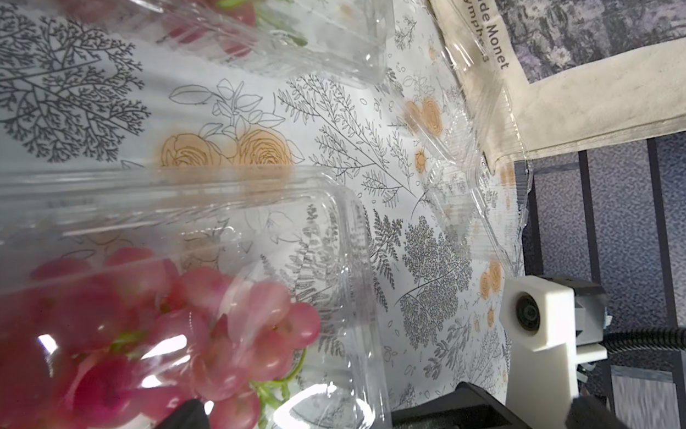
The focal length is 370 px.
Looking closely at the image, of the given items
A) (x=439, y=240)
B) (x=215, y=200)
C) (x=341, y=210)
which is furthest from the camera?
(x=439, y=240)

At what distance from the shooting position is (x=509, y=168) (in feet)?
1.803

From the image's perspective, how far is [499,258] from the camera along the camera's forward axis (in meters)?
0.479

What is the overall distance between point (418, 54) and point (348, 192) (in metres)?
0.177

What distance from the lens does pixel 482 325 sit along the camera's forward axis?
0.420m

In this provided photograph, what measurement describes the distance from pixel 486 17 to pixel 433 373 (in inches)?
13.15

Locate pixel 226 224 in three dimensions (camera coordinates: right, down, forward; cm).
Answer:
(-5.5, 0.4, 18.8)

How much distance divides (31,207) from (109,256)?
2.7 centimetres

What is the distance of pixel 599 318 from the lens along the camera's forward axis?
17.6cm

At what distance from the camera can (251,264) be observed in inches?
7.73

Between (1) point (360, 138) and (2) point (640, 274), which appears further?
(2) point (640, 274)

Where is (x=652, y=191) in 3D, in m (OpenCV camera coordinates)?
(0.461, -0.032, 0.502)

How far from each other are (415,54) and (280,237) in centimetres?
23.3

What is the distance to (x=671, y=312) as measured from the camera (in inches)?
19.33

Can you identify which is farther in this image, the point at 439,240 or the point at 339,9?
the point at 439,240

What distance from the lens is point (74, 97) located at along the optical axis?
146mm

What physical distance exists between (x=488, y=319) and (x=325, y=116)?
12.53 inches

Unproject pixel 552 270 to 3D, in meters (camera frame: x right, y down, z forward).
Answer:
(0.358, 0.089, 0.597)

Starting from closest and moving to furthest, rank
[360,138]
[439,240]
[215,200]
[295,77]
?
[215,200] < [295,77] < [360,138] < [439,240]

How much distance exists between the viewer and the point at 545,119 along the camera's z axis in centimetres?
41.6

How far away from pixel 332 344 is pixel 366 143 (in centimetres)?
13.5

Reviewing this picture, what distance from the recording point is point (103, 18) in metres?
0.155

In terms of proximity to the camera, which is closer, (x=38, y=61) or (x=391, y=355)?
(x=38, y=61)
